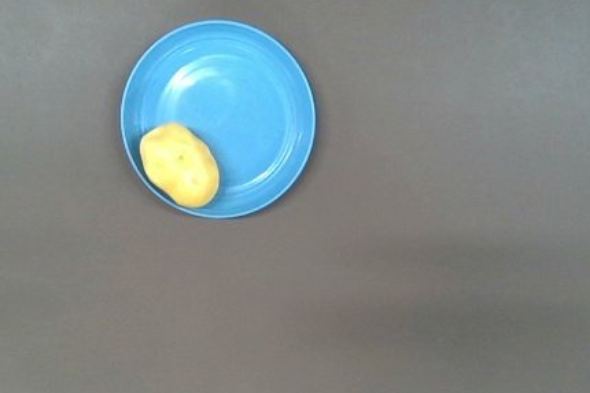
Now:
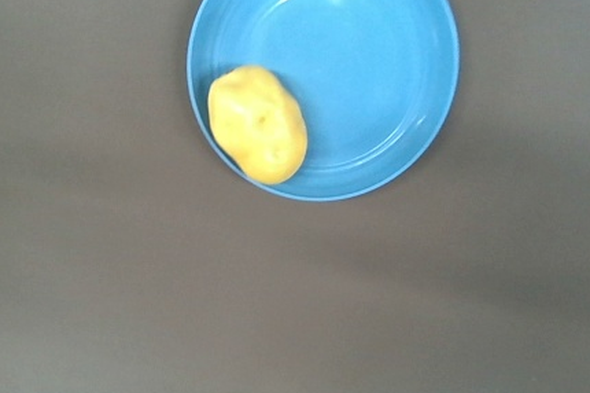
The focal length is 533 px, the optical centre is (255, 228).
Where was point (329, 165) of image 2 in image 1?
[239, 190]
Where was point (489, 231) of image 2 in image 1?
[370, 222]
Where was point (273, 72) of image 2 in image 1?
[185, 126]
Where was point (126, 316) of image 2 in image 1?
[98, 351]
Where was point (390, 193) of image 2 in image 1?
[290, 204]
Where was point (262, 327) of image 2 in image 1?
[213, 338]
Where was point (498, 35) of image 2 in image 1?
[338, 78]
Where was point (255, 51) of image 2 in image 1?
[170, 115]
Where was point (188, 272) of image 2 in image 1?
[145, 300]
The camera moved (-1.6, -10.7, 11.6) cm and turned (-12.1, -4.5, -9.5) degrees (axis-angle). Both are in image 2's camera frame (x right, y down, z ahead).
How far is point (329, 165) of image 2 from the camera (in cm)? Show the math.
Same point in image 1: (239, 190)
Lens distortion: small
With the camera's turn undone = (239, 190) rotated by (12.1, 4.5, 9.5) degrees = (297, 75)
Disparity in y = 75 - 165 = -90 px
Pixels from centre = 75 - 228 = -153 px
Depth = (focal length * move down - pixels from centre * move ahead) / disparity = (533 * (-10.7) - (-153) * 11.6) / (-90) = (-5703.1 - (-1774.8)) / (-90) = -3928.3 / (-90) = 43.6 cm
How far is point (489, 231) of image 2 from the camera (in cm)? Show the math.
Same point in image 1: (370, 222)
Lens distortion: small
With the camera's turn undone = (370, 222) rotated by (12.1, 4.5, 9.5) degrees = (427, 130)
Disparity in y = 130 - 231 = -101 px
Pixels from centre = 130 - 228 = -98 px
Depth = (focal length * move down - pixels from centre * move ahead) / disparity = (533 * (-10.7) - (-98) * 11.6) / (-101) = (-5703.1 - (-1136.8)) / (-101) = -4566.3 / (-101) = 45.2 cm
